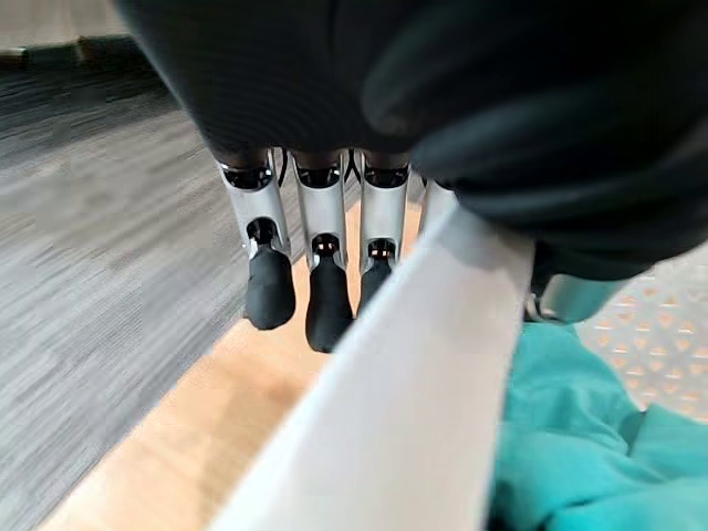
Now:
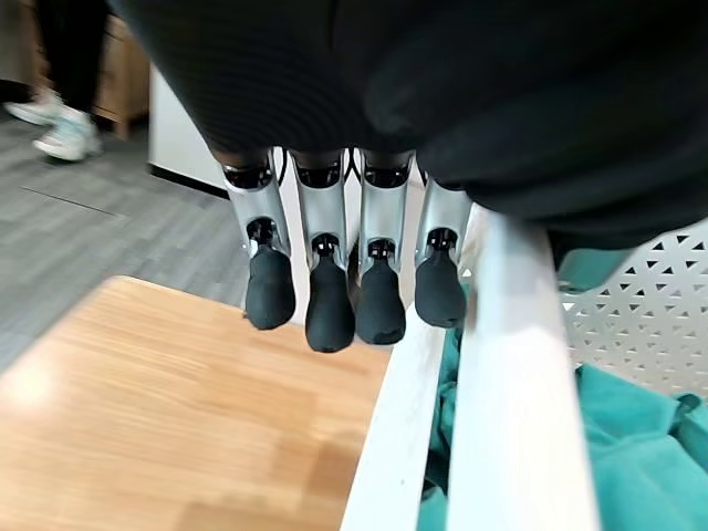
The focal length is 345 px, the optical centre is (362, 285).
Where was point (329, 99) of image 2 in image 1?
on the gripper
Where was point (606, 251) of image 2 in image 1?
on the gripper
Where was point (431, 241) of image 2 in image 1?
moved
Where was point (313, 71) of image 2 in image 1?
on the gripper
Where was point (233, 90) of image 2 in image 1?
on the gripper
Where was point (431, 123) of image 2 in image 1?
on the gripper
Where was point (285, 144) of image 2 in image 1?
on the gripper
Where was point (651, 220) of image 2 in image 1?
on the gripper
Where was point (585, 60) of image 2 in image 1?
on the gripper
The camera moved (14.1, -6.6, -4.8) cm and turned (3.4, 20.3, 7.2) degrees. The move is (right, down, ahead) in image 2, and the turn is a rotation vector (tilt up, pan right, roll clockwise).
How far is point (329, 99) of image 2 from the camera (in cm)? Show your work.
Same point in image 1: it moves with the camera, so can't triangulate
Estimated depth ~ 6.4 cm
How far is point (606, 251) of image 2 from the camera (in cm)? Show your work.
Same point in image 1: it moves with the camera, so can't triangulate
Estimated depth ~ 9.2 cm
